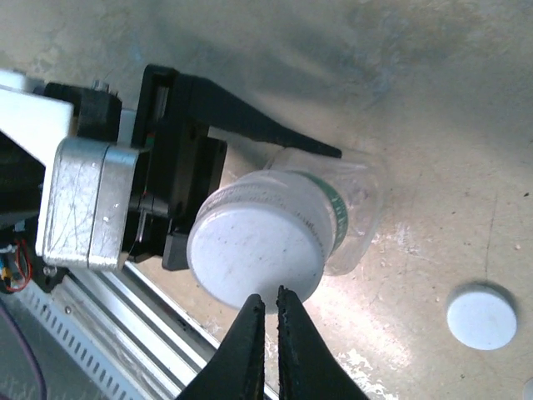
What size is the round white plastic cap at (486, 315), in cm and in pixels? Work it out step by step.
True size ≈ 3.9 cm
Edge pixels: (458, 339), (506, 300)
Apparent size = √((506 − 458)² + (339 − 300)²) = 62 px
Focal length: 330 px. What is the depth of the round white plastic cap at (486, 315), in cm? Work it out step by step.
Distance from the camera = focal length × true size / apparent size = 330 × 3.9 / 62 = 20.8 cm
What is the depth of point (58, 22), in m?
0.338
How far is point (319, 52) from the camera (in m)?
0.242
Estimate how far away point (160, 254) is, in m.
0.180
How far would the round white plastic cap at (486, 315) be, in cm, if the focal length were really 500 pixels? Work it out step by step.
Distance from the camera = focal length × true size / apparent size = 500 × 3.9 / 62 = 31.5 cm
